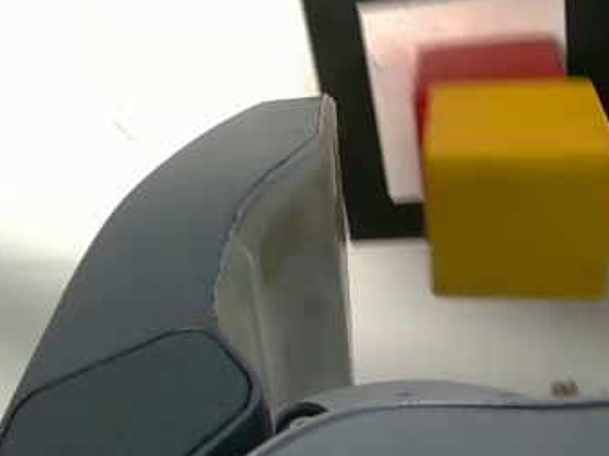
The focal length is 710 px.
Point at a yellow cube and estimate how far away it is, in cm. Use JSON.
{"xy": [523, 186], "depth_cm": 15.8}
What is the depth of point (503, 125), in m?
0.166
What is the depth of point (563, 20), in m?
0.212
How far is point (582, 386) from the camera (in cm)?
28.0
